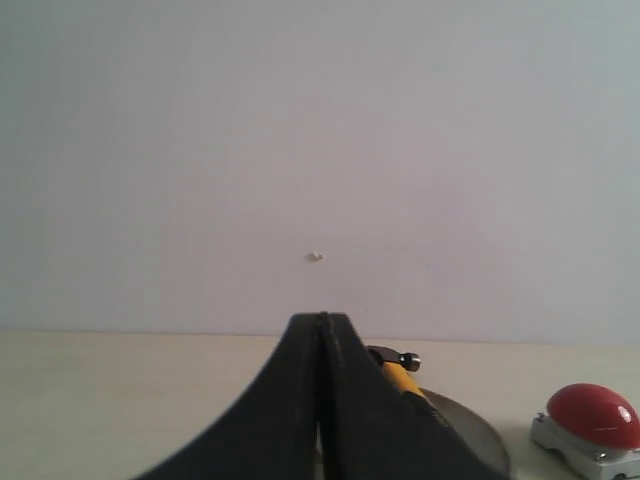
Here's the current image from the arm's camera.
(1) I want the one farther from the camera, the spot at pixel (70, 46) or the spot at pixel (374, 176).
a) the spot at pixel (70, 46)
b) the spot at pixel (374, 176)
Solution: b
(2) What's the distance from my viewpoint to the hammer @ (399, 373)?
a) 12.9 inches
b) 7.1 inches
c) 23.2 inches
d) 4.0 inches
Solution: c
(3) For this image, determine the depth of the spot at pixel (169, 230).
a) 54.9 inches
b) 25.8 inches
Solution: b
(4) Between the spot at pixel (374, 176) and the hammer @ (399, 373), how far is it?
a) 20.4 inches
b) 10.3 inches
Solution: b
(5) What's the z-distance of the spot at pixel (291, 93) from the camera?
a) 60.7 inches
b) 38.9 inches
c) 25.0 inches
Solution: c
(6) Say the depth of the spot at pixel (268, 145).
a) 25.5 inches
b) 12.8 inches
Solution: a
